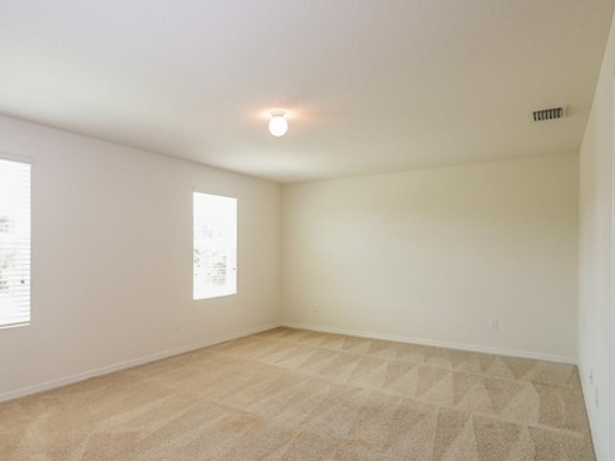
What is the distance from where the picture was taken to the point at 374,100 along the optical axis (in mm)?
3248

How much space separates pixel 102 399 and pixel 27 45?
2826mm

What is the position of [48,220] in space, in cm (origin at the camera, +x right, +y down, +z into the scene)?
(-250, -10, 358)

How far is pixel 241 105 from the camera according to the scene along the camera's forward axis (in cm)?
323

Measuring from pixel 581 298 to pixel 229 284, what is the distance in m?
4.25

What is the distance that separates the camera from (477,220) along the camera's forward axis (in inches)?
220

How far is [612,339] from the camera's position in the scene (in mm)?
2073

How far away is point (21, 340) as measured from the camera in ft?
10.9

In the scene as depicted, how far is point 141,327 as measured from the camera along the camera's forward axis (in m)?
4.46

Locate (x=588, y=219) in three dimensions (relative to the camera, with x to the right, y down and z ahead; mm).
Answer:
(2343, -85, 3712)

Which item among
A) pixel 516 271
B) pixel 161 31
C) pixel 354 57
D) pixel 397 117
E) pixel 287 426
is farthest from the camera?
pixel 516 271

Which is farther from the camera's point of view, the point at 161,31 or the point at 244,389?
the point at 244,389

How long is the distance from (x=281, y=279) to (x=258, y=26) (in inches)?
208

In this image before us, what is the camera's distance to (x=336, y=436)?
290 centimetres

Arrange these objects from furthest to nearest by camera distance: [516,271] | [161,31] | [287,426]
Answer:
[516,271]
[287,426]
[161,31]

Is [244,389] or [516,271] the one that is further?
[516,271]

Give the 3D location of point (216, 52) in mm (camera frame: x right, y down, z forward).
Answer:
(-557, -1058, 2387)

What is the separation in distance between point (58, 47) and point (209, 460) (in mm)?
2690

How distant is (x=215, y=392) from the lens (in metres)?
3.62

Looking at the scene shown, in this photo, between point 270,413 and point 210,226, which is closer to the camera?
point 270,413

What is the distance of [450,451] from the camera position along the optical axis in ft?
9.06

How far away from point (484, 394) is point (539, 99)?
2.58m

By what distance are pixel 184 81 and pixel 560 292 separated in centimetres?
485
